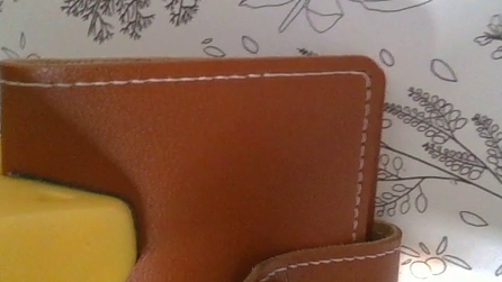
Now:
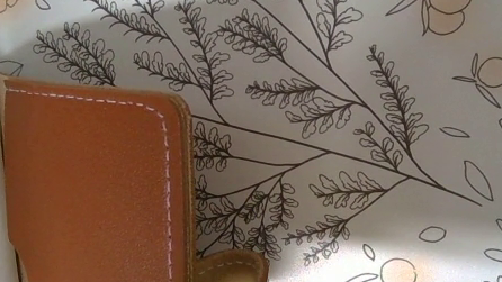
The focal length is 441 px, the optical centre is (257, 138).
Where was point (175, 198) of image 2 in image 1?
moved
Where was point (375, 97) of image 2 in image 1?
out of view
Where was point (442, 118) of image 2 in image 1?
out of view
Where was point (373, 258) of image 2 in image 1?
out of view
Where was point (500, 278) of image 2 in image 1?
out of view
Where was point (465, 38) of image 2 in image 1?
out of view
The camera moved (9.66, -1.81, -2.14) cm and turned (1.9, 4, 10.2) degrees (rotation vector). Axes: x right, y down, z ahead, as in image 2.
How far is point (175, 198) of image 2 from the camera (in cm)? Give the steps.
Same point in image 1: it moved, so can't triangulate
Depth ≈ 9.9 cm
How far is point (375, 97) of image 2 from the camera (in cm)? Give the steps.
Same point in image 1: out of view, so can't triangulate
Depth ≈ 10.5 cm
